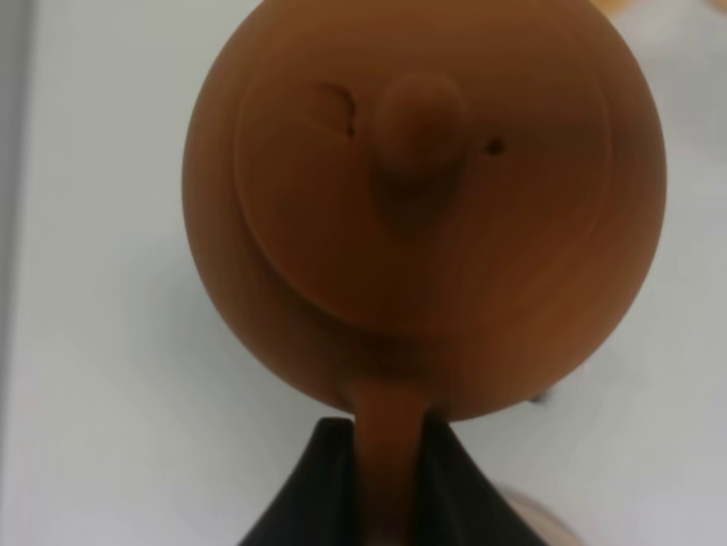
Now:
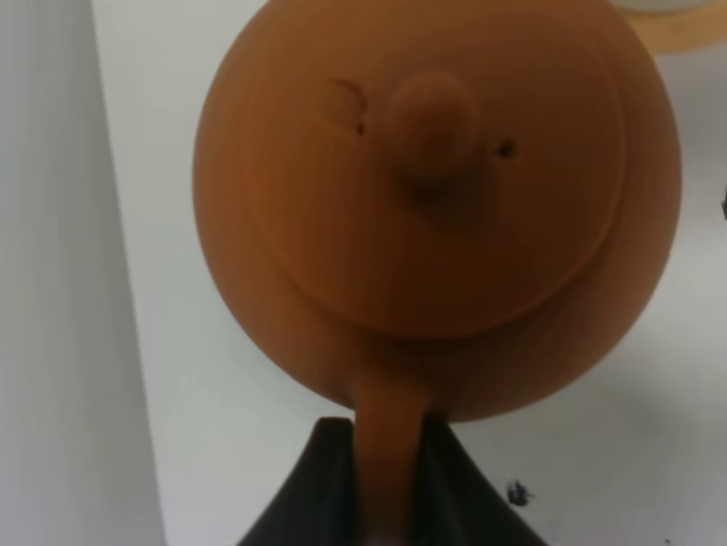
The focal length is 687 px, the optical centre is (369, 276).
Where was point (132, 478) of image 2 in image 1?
out of view
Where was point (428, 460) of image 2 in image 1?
on the gripper
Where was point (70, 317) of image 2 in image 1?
out of view
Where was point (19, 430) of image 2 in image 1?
out of view
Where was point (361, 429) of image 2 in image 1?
on the gripper
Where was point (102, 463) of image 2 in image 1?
out of view
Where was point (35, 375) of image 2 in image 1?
out of view
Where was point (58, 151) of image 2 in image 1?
out of view
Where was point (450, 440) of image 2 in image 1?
on the gripper
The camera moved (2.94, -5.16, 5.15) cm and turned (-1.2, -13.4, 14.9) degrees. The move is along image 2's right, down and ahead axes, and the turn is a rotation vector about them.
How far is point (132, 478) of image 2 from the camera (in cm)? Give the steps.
In image 1: out of view, so can't triangulate
Depth ≈ 41.4 cm
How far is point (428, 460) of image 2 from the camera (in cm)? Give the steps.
In image 1: it moves with the camera, so can't triangulate
Depth ≈ 10.3 cm
